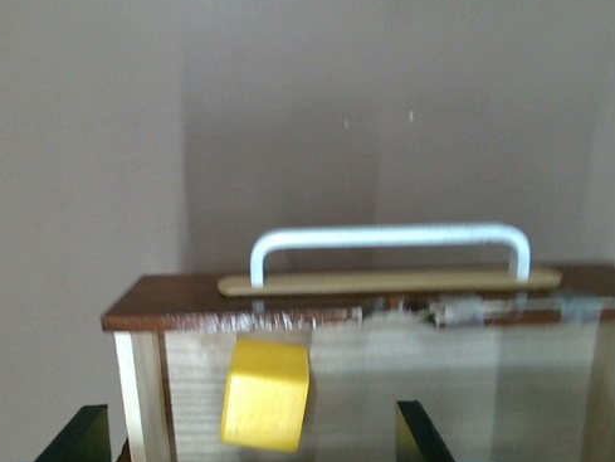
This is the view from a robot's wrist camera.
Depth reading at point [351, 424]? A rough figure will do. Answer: About 35 cm
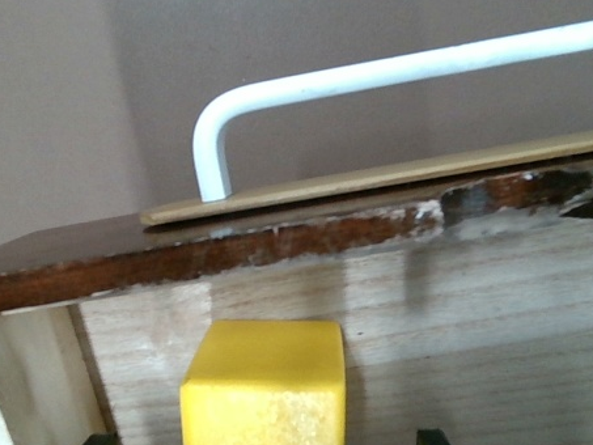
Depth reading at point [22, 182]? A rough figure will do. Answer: About 30 cm
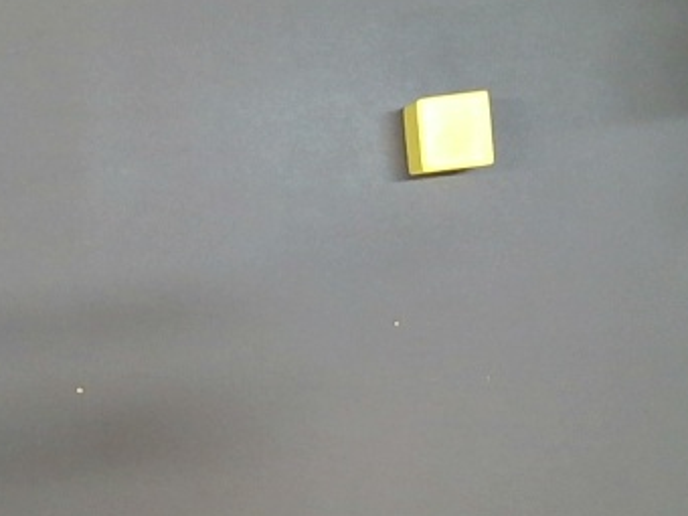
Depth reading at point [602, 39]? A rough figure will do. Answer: About 60 cm
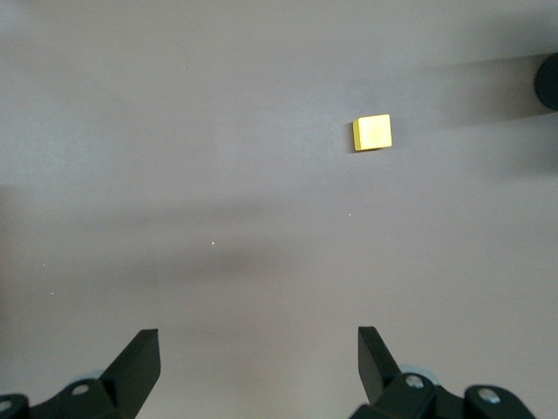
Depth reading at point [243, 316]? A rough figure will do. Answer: About 62 cm
